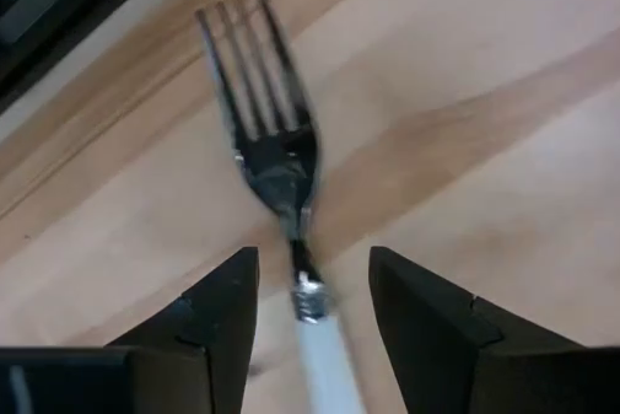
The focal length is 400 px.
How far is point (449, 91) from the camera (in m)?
0.10
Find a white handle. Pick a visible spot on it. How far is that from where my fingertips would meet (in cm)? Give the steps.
Where the fingertips would meet: at (319, 266), depth ≈ 11.0 cm
White handle: at (319, 369), depth ≈ 11.4 cm
Ahead = object depth - fingertip depth = 11.4 - 11.0 = 0.4 cm
Right of the fingertips ≈ 0.1 cm
Down from the fingertips ≈ 3.1 cm
Straight-line distance = √(ahead² + right² + down²) = √(0.4² + 0.1² + 3.1²) = 3.1 cm
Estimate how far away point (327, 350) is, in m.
0.11
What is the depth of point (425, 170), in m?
0.11
